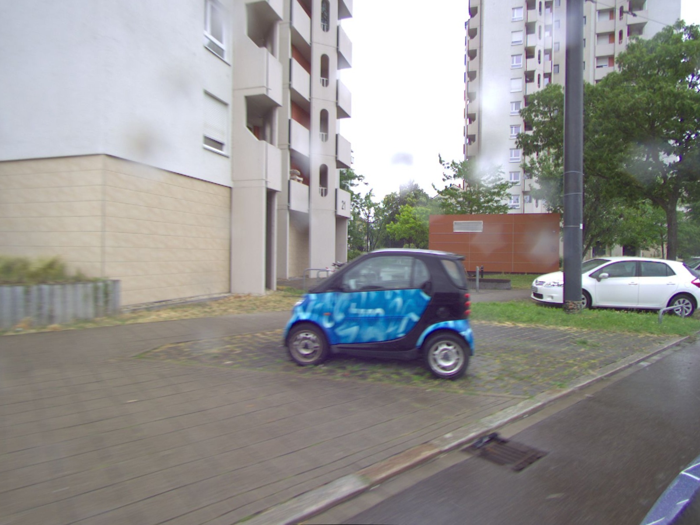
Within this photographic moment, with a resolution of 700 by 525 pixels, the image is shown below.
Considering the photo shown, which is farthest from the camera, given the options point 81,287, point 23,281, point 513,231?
point 513,231

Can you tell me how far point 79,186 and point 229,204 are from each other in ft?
14.8

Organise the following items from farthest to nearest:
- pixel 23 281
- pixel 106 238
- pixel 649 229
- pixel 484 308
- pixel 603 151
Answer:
pixel 649 229 > pixel 603 151 > pixel 484 308 > pixel 106 238 > pixel 23 281

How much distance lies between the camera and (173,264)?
10761 mm

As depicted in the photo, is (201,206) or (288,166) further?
(288,166)

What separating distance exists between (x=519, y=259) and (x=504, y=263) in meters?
0.86

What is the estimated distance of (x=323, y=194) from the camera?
2388 cm

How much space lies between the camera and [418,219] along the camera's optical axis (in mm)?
37595

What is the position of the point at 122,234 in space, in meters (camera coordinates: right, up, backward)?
(-4.85, 0.57, -9.21)

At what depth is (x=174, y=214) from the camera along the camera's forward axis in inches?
422

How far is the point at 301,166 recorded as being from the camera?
72.6 feet

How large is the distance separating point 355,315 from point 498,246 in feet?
73.0

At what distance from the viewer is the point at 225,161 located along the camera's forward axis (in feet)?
41.7

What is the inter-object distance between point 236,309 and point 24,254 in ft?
13.5

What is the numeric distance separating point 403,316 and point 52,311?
641 centimetres

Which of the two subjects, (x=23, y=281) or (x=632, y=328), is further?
(x=632, y=328)

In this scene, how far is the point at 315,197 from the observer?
2123 cm

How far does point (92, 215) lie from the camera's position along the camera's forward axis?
8.84m

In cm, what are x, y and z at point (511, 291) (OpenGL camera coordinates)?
(581, -100, -1566)

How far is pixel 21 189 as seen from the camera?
9473mm

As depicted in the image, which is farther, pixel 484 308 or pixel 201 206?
pixel 201 206

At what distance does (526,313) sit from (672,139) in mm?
15405

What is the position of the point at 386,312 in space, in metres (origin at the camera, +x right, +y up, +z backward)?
(0.46, -0.61, -5.54)
